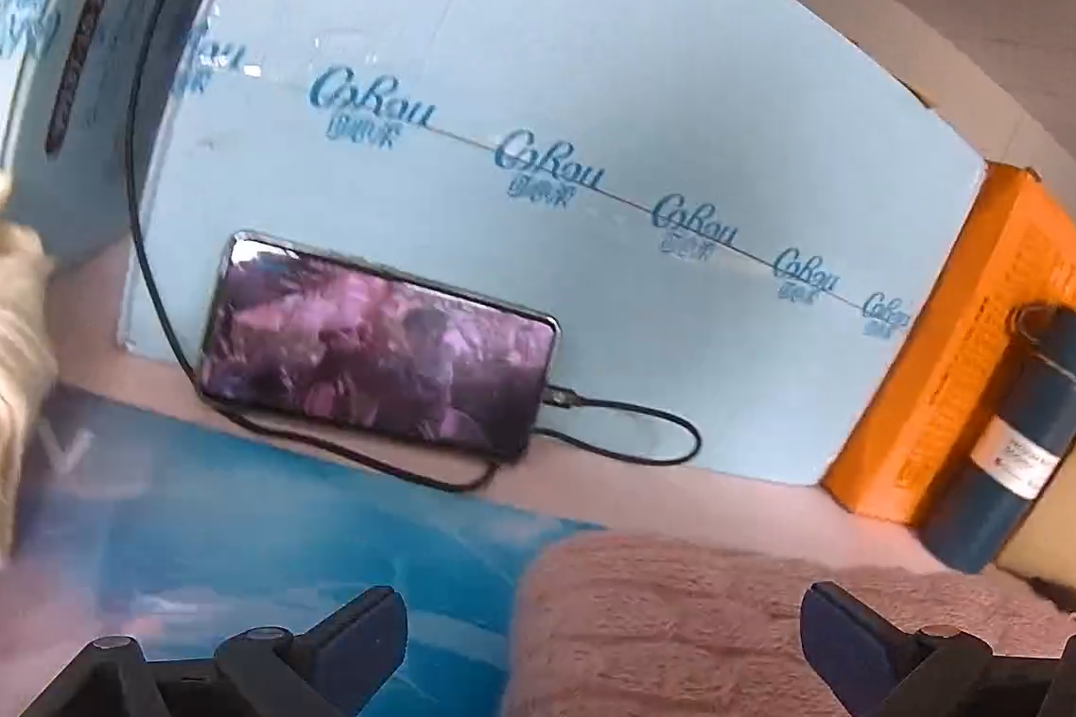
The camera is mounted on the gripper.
Determine whether the phone seen at (319,337) is wider than 0.1 meters. Reply YES or NO.
NO
how far is the orange box seen at (1017,251) from the light blue box seen at (465,64) in real life
Give it in metres.
~0.404 meters
Say the depth of the phone seen at (319,337). Give it in metres.
~0.284 meters
